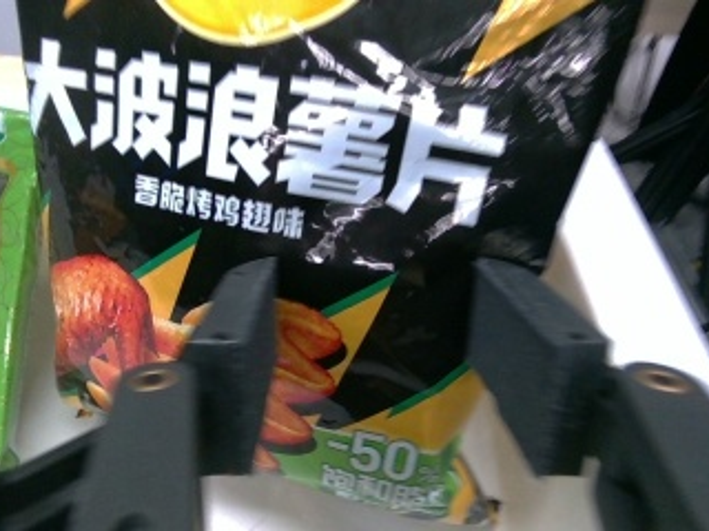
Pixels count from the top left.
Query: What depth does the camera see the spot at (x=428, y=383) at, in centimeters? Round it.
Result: approximately 10 cm
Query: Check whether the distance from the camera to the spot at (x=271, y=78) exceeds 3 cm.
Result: yes
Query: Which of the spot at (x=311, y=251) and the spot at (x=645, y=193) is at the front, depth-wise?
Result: the spot at (x=311, y=251)
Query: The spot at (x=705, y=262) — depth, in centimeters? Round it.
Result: approximately 100 cm
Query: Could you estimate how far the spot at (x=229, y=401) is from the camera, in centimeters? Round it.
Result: approximately 7 cm
